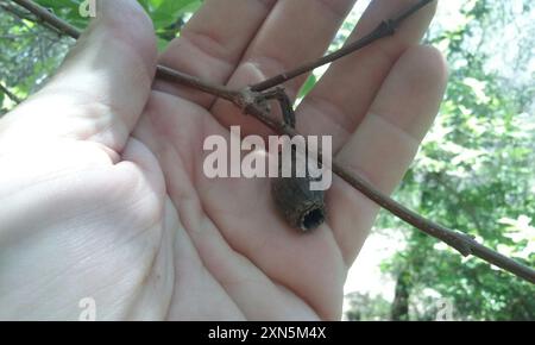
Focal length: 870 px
[request] Teleop here, how wide is the dried seed pod at (299, 201) so I can set the jaws?
[reply] 1.3 cm
[request] Next: overall length of the dried seed pod at (299, 201).
Options: 1.1 cm | 2.1 cm | 4.0 cm | 0.6 cm
[reply] 2.1 cm
